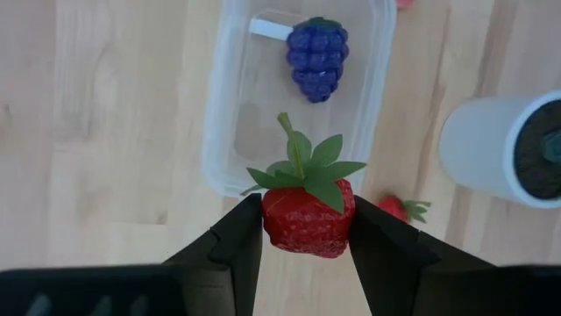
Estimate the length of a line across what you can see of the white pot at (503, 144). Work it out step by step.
Actual span ≈ 8.8 cm
Edges: (499, 96), (499, 197)
Span in the image = 197 - 96 = 101 px
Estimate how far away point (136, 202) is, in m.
0.24
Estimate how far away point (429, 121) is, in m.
0.28
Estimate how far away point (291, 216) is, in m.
0.09
